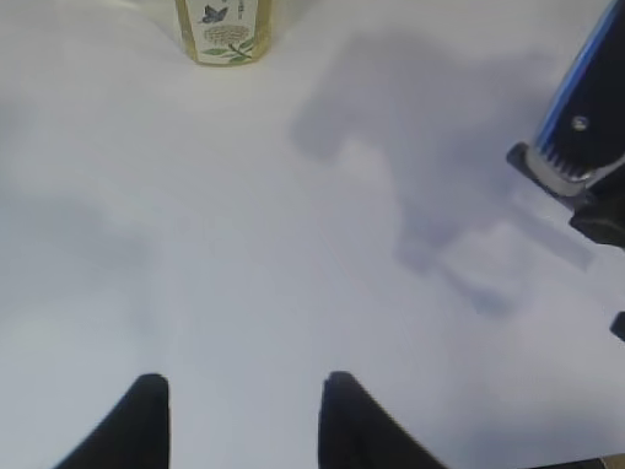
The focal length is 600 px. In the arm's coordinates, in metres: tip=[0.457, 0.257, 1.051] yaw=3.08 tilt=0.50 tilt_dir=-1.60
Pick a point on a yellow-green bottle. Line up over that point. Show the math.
Yellow-green bottle: at (225, 15)
Spot straight below the gripper: (245, 361)
Error right in the image ≈ -0.013 m
Error up in the image ≈ 0.205 m
Image right, in the arm's axes = (cos(yaw), sin(yaw)) = (cos(3.08), sin(3.08)) = (-0.998, 0.062)
Image up, in the arm's axes = (-sin(yaw), cos(yaw)) = (-0.062, -0.998)
Move = error right * image right + error up * image up = -0.013 * (-0.998, 0.062) + 0.205 * (-0.062, -0.998) = (0.000, -0.205) m
Goal = tip + move = (0.457, 0.257) + (0.000, -0.205) = (0.457, 0.052) m
Length of the move = sqrt(0.000^2 + (-0.205)^2) = 0.205 m
Already lined up (within 0.02 m)? 0.205 >= 0.02, so no
